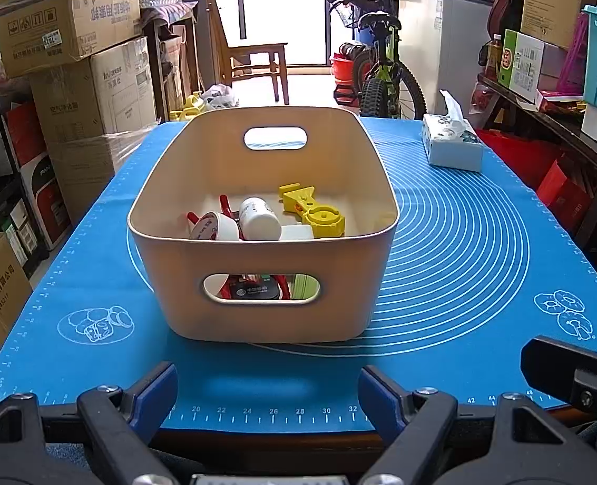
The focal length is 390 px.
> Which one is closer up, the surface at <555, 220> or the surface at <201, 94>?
the surface at <555, 220>
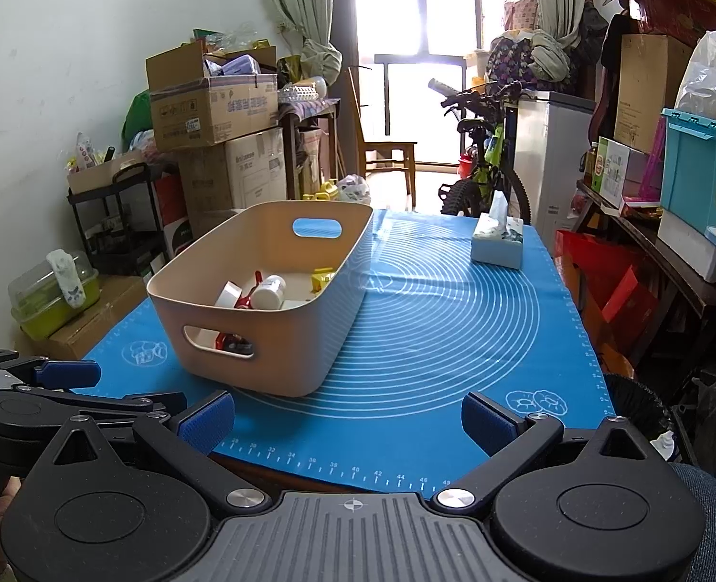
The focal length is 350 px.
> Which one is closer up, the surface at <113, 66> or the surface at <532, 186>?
the surface at <113, 66>
